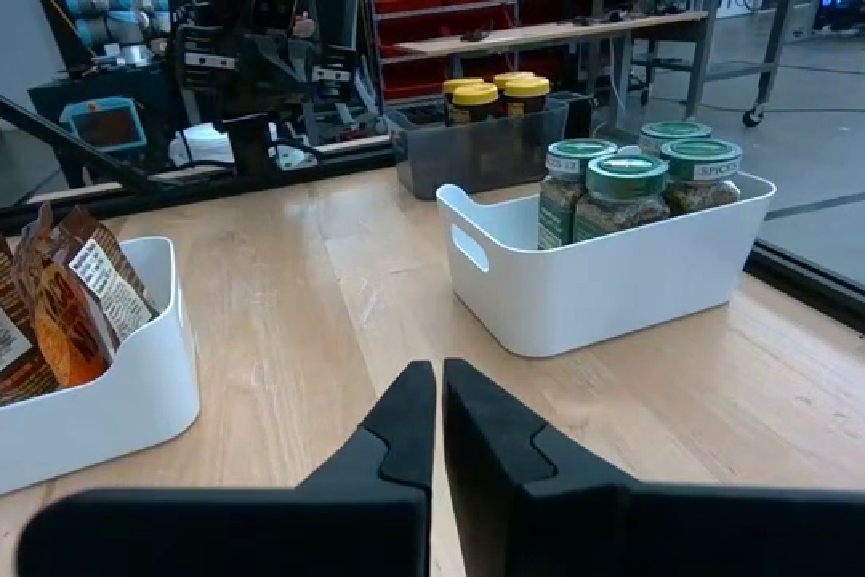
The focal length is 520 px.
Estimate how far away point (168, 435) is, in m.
0.301
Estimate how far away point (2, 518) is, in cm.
26.9
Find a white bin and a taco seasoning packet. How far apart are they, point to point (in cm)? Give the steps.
White bin: pixel (580, 294), depth ≈ 31.0 cm
Taco seasoning packet: pixel (71, 343), depth ≈ 29.8 cm
Gap in the image plane ≈ 30.0 cm
Depth gap = 31.0 - 29.8 = 1.2 cm
Total distance = sqrt(gap in the image plane^2 + depth gap^2) = sqrt(30.0^2 + 1.2^2) = 30.0 cm
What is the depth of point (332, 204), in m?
0.631
